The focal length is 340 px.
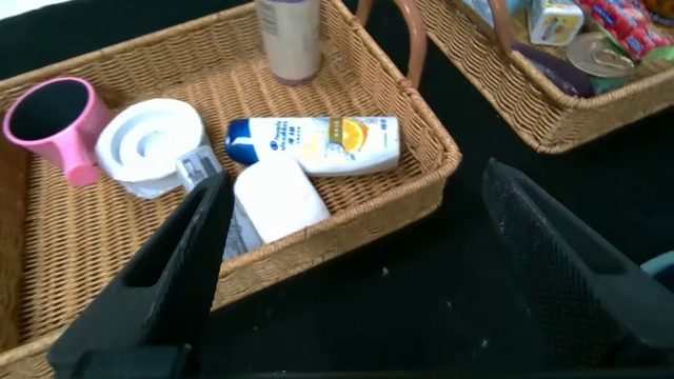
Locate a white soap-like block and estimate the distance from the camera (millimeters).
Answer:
(276, 200), 287 millimeters

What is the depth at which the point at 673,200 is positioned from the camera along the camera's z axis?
30.1cm

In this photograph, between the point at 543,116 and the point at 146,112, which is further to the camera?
the point at 146,112

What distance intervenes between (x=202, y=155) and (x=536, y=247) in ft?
0.939

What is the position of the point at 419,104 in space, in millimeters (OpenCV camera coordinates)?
(77, -72, 293)

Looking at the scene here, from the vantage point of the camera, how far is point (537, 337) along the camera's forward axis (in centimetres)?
25.4

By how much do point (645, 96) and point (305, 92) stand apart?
330 millimetres

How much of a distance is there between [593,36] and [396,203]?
0.298 m

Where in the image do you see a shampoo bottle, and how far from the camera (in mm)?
(315,144), 314 mm

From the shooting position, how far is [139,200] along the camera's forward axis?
0.341 m

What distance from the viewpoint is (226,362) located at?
0.263 metres

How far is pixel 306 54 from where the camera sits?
368 millimetres

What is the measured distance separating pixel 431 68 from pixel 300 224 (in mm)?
263

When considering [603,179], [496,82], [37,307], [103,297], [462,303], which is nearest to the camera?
[103,297]

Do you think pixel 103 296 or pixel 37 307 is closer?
pixel 103 296

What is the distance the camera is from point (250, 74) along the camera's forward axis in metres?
0.421

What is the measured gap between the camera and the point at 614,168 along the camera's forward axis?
1.056 ft

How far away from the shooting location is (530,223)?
0.304ft

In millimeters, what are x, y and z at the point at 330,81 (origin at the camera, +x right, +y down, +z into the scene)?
(0, -127, 407)
